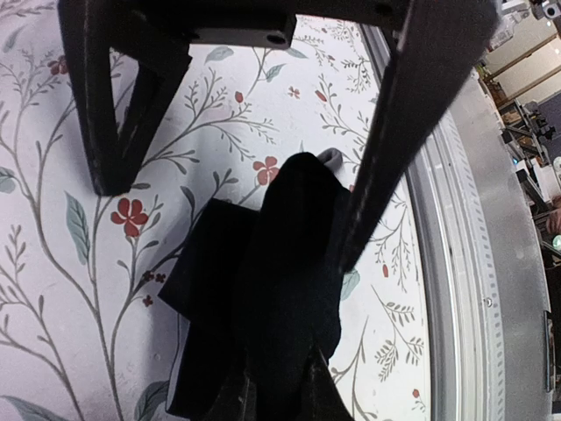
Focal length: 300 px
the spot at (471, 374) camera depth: 0.19 meters
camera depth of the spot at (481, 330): 0.22 meters
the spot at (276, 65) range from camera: 0.19 meters
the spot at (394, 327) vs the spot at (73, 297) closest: the spot at (73, 297)
